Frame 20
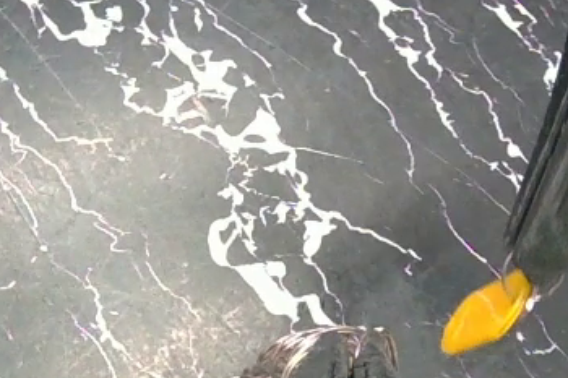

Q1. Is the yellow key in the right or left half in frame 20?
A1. right

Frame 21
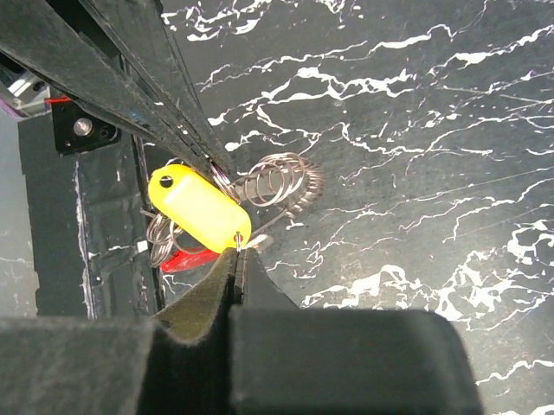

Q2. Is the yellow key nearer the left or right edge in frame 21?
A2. left

